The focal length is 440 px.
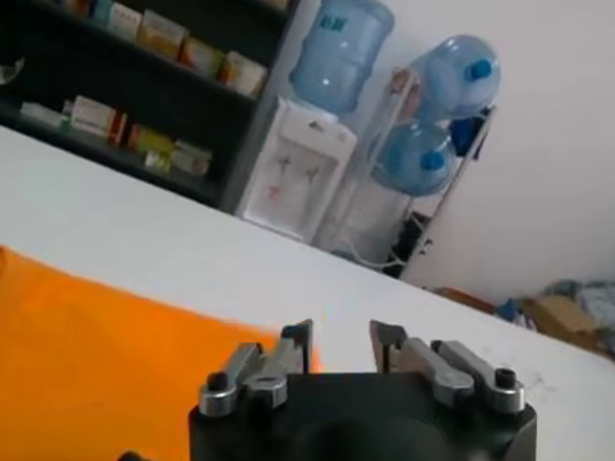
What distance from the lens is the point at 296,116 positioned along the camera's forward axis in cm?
144.2

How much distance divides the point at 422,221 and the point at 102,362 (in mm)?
1757

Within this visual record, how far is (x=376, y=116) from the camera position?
176.8 centimetres

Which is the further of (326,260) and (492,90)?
(492,90)

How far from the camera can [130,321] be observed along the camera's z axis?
31.7 cm

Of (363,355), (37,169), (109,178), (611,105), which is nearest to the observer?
(363,355)

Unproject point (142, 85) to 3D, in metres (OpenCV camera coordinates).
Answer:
(-0.642, -0.566, 1.715)

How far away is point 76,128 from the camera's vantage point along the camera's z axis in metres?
1.61

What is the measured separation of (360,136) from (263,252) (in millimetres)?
1402

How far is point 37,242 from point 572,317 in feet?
7.55

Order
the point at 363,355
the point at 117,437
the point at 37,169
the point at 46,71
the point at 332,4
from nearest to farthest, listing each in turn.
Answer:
the point at 117,437
the point at 363,355
the point at 37,169
the point at 332,4
the point at 46,71

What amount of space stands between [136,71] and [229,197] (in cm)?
59.7

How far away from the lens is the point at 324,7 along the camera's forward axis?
1438 millimetres

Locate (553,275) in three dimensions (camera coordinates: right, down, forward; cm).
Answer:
(132.1, 24.1, 226.2)

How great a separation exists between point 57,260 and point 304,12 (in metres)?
1.54

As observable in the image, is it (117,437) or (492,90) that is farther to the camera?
(492,90)

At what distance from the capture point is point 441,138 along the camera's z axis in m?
1.61

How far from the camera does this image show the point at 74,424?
242 mm

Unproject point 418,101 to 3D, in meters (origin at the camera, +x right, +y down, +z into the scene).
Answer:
(0.408, -0.473, 1.570)

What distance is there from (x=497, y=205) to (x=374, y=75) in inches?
34.63

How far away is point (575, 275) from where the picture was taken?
7.461 ft

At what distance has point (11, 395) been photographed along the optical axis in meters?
0.24

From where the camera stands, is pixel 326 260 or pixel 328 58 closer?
pixel 326 260
